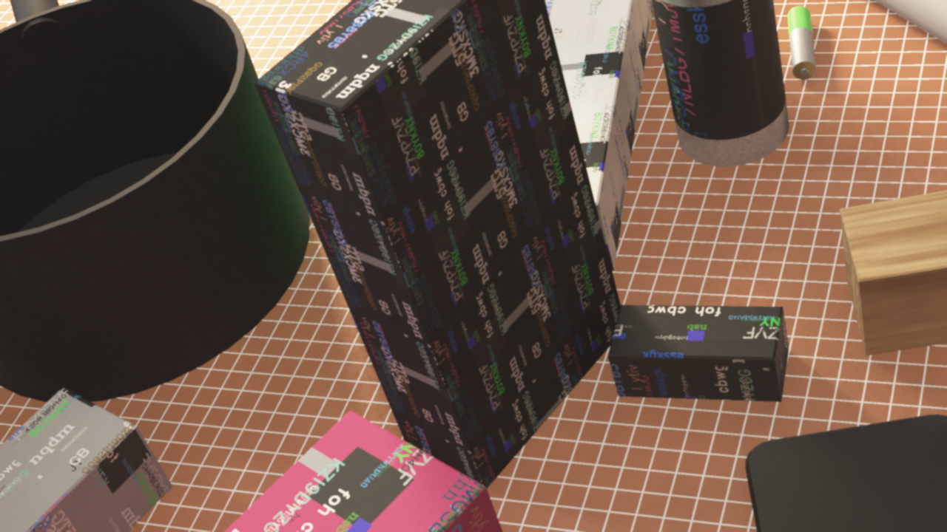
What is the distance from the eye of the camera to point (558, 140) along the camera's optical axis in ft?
1.678

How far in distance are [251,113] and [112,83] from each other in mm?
132

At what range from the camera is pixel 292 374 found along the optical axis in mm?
611

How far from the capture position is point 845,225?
0.540 m

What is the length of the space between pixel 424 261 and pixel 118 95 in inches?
11.89

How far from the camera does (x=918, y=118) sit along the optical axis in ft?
2.076

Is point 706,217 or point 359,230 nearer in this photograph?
point 359,230

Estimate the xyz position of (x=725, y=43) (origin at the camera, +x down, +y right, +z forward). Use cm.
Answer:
(-8.9, 10.1, 59.6)

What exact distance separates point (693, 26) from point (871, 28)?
134mm

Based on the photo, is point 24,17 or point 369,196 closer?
point 369,196

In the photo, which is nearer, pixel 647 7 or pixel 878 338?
pixel 878 338

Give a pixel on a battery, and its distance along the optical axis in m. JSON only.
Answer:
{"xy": [801, 43], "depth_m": 0.673}

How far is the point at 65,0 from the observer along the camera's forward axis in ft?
2.946

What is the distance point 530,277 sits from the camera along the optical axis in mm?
523

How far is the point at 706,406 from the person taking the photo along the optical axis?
0.546 metres

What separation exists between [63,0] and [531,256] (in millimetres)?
489

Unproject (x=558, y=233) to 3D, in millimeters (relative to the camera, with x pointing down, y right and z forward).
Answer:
(-12, 30, 528)

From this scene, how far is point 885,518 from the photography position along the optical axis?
482 millimetres
